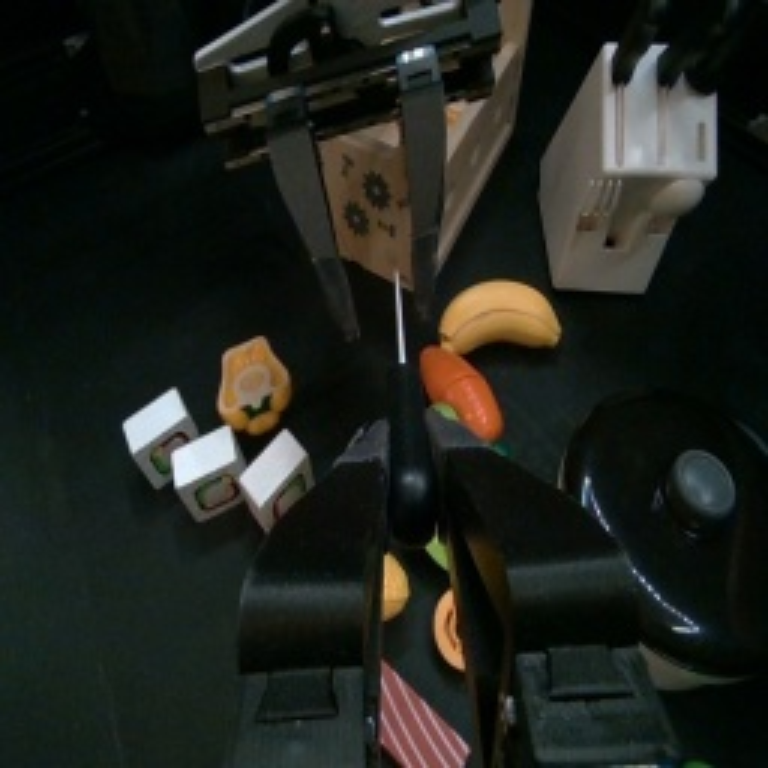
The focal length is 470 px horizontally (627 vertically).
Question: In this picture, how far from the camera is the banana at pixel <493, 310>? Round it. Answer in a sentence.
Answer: The depth of the banana at pixel <493, 310> is 33 cm.

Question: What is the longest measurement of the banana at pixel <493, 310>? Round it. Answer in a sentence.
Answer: The actual length of the banana at pixel <493, 310> is close to 8 cm.

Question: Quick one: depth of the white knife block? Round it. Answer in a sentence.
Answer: In camera coordinates, the white knife block has a depth of 28 cm.

